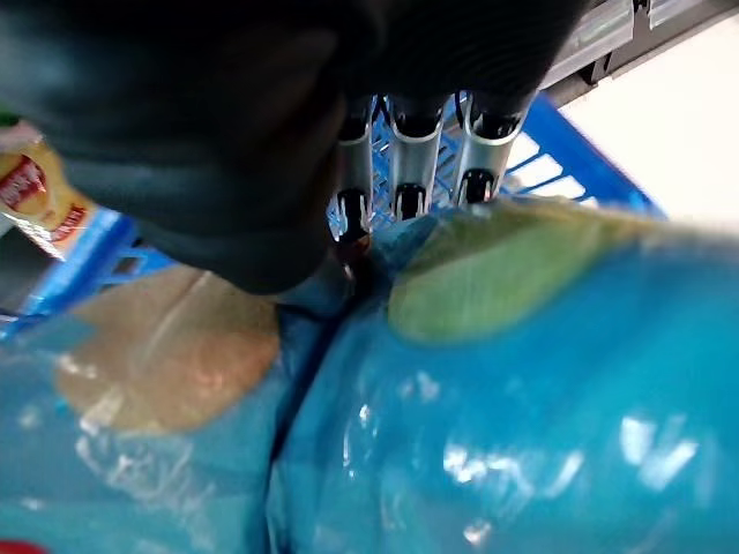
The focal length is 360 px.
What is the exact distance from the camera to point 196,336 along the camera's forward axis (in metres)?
0.10

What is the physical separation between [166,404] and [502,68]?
10.2 cm

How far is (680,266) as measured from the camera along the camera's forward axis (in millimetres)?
71

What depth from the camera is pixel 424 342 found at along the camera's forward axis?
8.4cm

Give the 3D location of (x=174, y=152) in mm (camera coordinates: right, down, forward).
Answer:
(-24, -19, 49)

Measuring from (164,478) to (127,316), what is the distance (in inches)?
1.78

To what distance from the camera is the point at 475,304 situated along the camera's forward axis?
8.4 cm

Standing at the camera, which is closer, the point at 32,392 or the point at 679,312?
the point at 679,312

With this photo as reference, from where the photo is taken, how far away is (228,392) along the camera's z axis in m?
0.09

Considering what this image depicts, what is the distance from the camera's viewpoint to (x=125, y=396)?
0.299 feet

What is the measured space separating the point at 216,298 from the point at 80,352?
0.125ft

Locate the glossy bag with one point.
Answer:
(520, 391)

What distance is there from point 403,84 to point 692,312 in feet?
0.22

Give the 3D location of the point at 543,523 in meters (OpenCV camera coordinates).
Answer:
(0.032, 0.038, 0.061)

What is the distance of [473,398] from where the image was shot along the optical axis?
0.07 meters

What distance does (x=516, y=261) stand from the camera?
0.276ft

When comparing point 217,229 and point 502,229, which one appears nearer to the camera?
point 217,229
